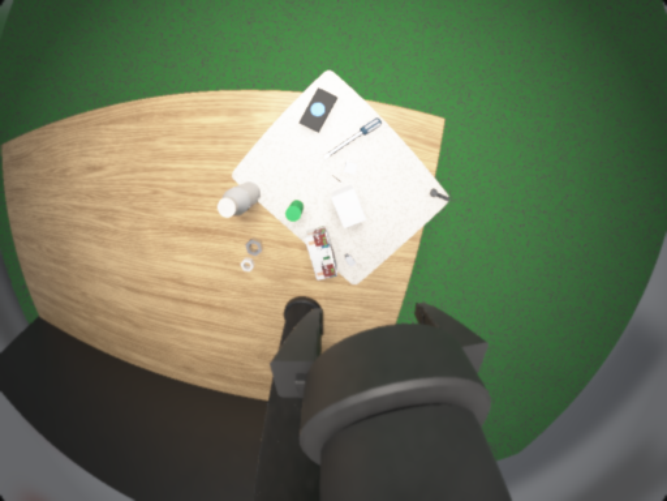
> For this image, determine the depth of the spot at (551, 264).
1.392 m
> What distance separates the bolt near (437, 193) from the camera?
0.465 m
> Please report the distance between the lens and the bottle near (239, 198).
0.384 m
> The screwdriver near (362, 131) and the spot at (128, 422): distance?
1.026 m
> how far is it the block near (348, 206) to the cylinder near (295, 210)
0.092 m
> Need the closer of the coin near (318, 108) and the box near (321, 252) to the camera.
the coin
> Could you estimate how far the screwdriver near (362, 131) is from the camera?
0.419 m
